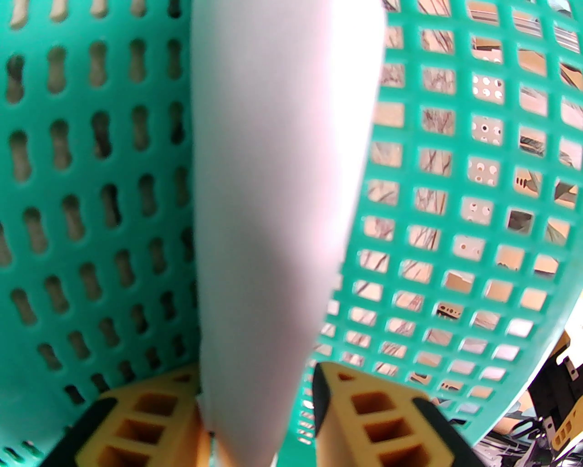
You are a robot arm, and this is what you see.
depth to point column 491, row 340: 7.0 centimeters
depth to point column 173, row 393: 6.7 centimeters
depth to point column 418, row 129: 6.8 centimeters
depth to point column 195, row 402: 6.4 centimeters
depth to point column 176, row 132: 6.4 centimeters
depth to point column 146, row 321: 7.0 centimeters
